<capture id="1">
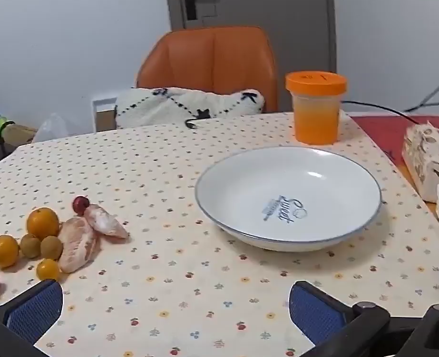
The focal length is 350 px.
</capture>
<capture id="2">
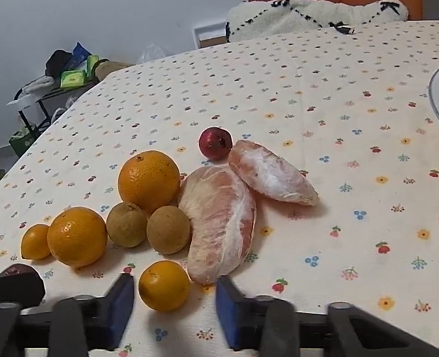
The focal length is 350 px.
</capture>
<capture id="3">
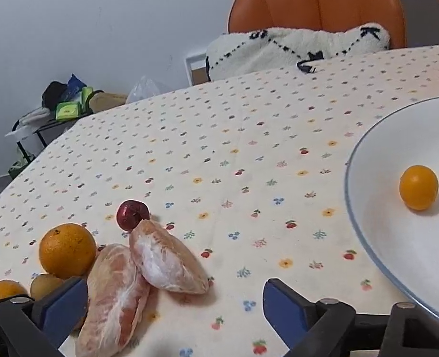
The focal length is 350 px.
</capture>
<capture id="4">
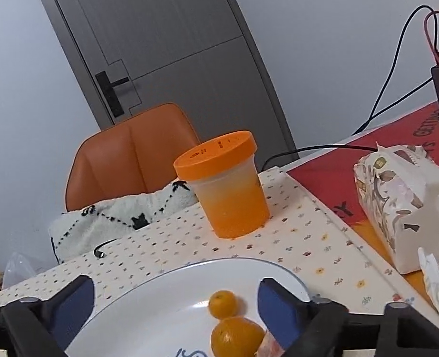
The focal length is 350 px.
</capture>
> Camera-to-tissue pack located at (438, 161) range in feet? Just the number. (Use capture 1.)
1.2
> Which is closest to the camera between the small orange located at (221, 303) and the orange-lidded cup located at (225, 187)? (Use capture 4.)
small orange
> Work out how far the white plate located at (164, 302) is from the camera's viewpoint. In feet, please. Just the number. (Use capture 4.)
1.0
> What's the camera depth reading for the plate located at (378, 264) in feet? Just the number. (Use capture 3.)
0.4
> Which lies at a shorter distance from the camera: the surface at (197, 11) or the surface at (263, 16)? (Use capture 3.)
surface at (263, 16)
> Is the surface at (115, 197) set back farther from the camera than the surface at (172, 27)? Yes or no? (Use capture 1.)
no
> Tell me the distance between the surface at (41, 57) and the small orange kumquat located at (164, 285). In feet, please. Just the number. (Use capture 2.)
7.0
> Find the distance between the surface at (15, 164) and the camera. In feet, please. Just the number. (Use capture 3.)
6.9
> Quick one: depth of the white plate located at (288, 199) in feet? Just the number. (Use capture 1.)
1.4
